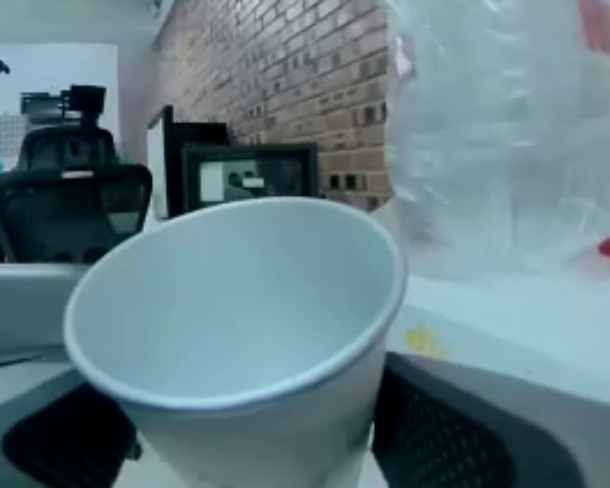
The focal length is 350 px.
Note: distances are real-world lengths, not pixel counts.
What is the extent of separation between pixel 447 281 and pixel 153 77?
3.598 meters

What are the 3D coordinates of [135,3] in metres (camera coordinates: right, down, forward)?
(-1.623, -2.315, 2.635)

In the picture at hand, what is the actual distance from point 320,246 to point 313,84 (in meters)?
1.059

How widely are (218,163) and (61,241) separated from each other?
1.744 ft

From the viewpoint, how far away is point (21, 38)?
2.248 m

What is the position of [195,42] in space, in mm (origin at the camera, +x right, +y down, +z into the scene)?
(-688, -1281, 1922)

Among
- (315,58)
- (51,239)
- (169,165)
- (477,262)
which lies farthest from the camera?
(169,165)

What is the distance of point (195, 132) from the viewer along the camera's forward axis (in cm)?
151.3

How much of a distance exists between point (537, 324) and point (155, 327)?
0.897 feet

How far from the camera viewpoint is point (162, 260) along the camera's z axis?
8.6 cm

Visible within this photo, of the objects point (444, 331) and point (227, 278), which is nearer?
point (227, 278)

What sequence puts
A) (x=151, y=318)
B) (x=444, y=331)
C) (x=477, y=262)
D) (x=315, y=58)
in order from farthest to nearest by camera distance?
(x=315, y=58)
(x=477, y=262)
(x=444, y=331)
(x=151, y=318)

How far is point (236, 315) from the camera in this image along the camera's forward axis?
0.314 feet

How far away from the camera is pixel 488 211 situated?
11.94 inches

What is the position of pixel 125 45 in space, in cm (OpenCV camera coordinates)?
(-179.7, -198.8, 287.3)

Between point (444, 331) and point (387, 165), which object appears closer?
point (444, 331)

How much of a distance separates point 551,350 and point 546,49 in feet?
0.734

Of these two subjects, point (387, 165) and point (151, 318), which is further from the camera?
point (387, 165)

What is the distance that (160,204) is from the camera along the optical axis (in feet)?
3.923

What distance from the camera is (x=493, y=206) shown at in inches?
11.74

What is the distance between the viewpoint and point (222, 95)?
5.356ft

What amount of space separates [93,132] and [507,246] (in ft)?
3.370

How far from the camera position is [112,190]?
0.952 meters
